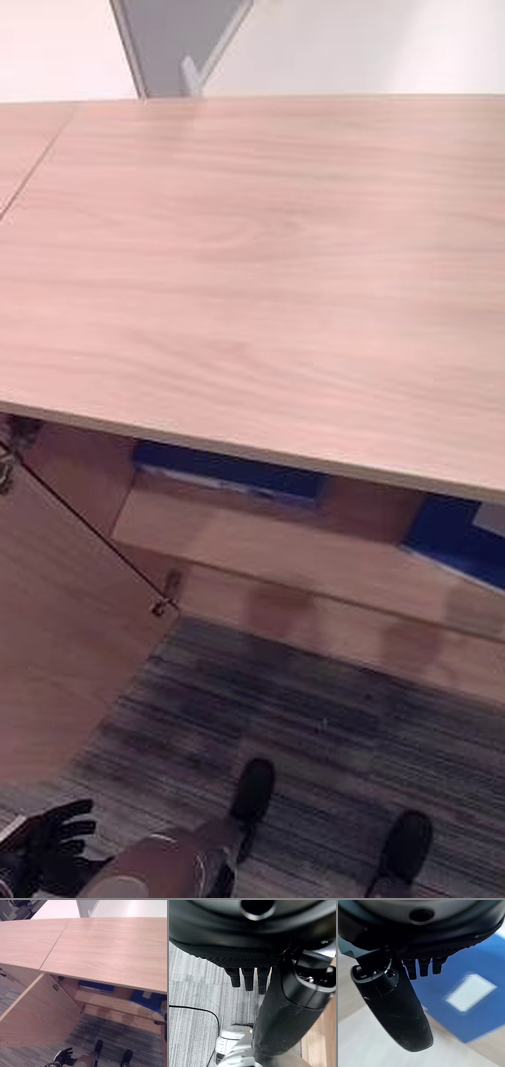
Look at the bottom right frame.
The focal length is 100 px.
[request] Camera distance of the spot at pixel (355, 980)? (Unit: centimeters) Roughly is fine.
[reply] 6 centimeters
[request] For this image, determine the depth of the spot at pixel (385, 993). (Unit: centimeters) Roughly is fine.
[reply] 6 centimeters
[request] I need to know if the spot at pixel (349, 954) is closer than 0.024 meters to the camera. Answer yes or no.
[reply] No
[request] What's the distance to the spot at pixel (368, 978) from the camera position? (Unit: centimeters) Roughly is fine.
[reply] 6 centimeters
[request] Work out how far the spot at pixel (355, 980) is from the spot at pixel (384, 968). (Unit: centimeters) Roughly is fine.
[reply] 2 centimeters
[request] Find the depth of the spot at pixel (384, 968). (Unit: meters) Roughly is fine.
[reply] 0.06 meters
